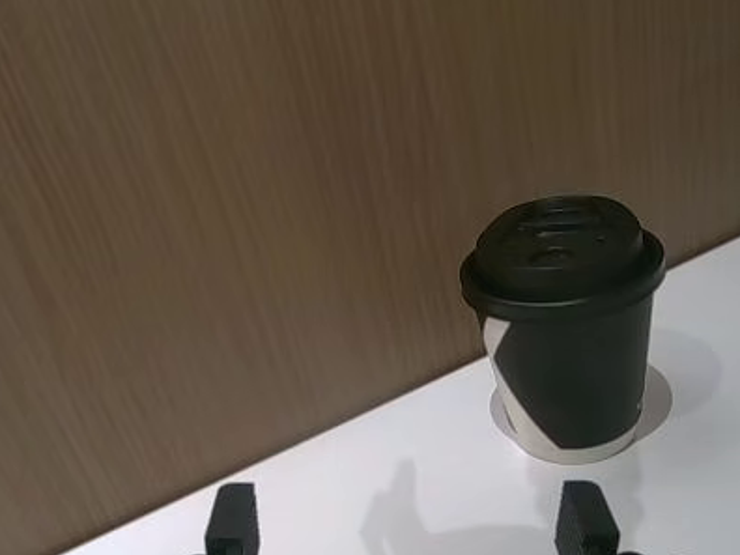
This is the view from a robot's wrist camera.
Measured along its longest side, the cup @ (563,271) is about 0.12m.
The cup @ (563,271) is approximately 0.08m in width.
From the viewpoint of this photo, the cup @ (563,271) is 0.30m away.
